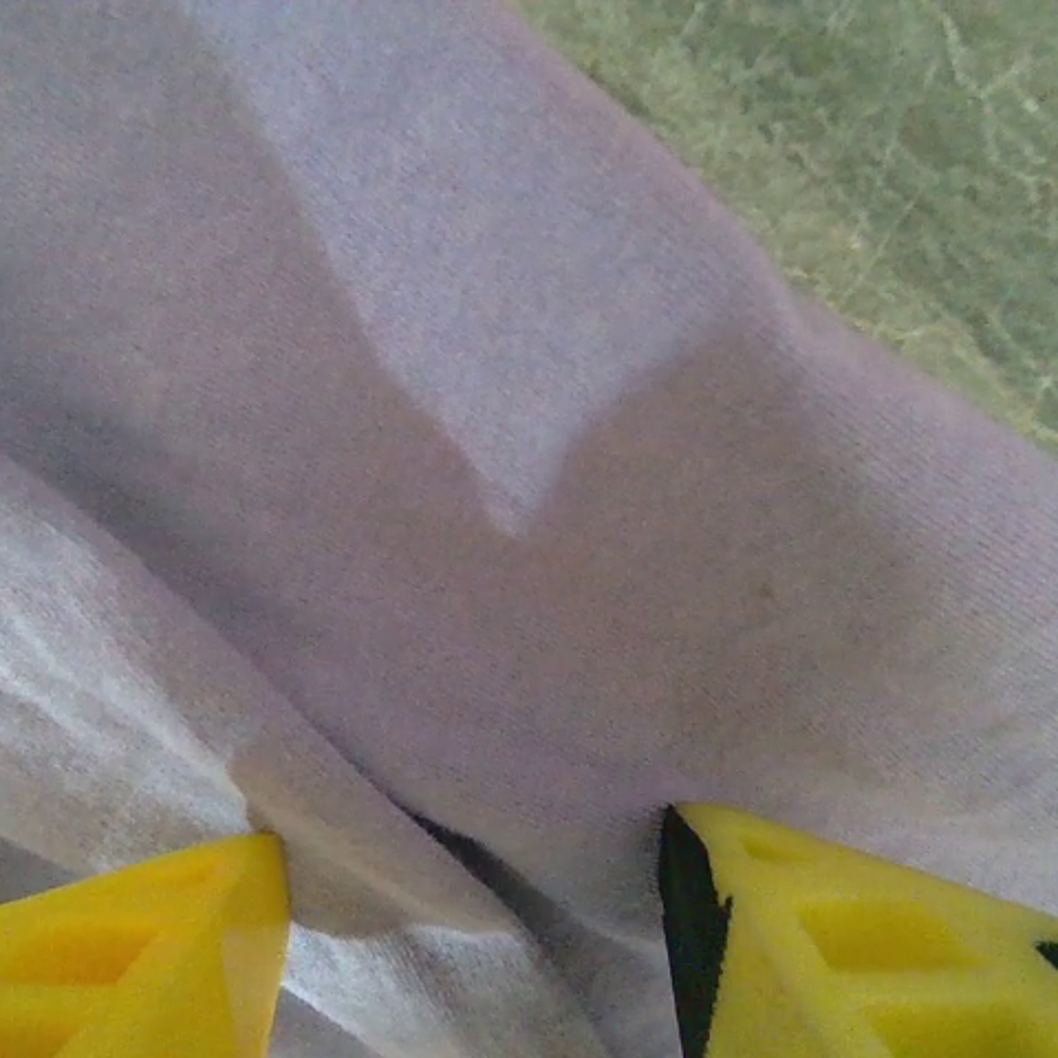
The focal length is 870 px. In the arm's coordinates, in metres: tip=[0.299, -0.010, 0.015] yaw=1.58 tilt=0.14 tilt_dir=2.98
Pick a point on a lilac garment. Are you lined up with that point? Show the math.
Lilac garment: at (298, 435)
Where the gripper would land: (471, 844)
Gap right in the image ≈ -0.017 m
Gap up in the image ≈ 0.045 m
Image right, in the arm's axes = (cos(yaw), sin(yaw)) = (cos(1.58), sin(1.58)) = (-0.009, 1.000)
Image up, in the arm's axes = (-sin(yaw), cos(yaw)) = (-1.000, -0.009)
Move = gap right × image right + gap up × image up = -0.017 × (-0.009, 1.000) + 0.045 × (-1.000, -0.009) = (-0.045, -0.017) m
Target = tip + move = (0.299, -0.010) + (-0.045, -0.017) = (0.254, -0.027) m
Length of the move = √((-0.045)² + (-0.017)²) = 0.048 m
Lined up (within 0.02 m)? 0.048 ≥ 0.02, so no
